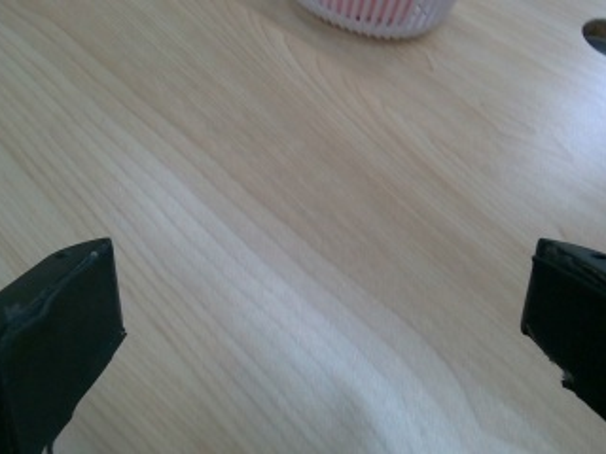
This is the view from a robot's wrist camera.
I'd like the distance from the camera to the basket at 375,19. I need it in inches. 10.4 inches
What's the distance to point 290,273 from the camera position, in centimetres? 19.1 centimetres
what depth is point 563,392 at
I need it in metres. 0.178 metres
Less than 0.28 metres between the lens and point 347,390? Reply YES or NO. YES
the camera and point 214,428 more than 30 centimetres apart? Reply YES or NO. NO
